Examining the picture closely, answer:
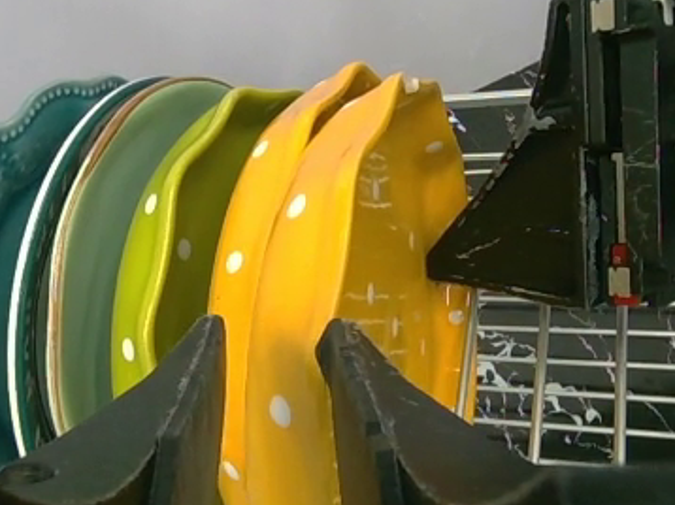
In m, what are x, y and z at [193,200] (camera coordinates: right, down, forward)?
(-0.045, -0.016, 0.226)

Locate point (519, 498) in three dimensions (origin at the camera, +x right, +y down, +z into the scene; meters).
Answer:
(0.010, 0.014, 0.043)

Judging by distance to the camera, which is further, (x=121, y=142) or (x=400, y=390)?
(x=121, y=142)

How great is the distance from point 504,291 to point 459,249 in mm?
24

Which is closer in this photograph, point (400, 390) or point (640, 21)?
point (400, 390)

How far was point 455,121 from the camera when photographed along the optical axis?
71.5cm

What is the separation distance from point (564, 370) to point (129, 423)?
492mm

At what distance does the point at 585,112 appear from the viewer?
22.9 centimetres

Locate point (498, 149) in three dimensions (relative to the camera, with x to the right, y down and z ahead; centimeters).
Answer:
(14.6, -9.4, 68.0)

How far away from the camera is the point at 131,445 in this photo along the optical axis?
0.082 meters

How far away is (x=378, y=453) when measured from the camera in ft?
0.270

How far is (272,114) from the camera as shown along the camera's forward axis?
26.9 cm

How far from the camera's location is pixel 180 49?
58.5 cm

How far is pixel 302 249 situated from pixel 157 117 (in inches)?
4.06

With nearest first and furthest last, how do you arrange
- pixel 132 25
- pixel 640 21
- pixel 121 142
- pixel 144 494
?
pixel 144 494 → pixel 640 21 → pixel 121 142 → pixel 132 25

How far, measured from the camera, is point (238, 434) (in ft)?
0.580

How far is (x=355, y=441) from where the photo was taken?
0.099m

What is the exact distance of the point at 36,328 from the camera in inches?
8.58

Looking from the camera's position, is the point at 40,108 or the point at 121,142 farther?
the point at 40,108

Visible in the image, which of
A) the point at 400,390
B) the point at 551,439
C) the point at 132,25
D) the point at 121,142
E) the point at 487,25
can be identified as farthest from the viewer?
the point at 487,25

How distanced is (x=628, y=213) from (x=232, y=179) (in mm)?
123

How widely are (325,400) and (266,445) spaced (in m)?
0.017

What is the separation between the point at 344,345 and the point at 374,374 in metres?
0.016
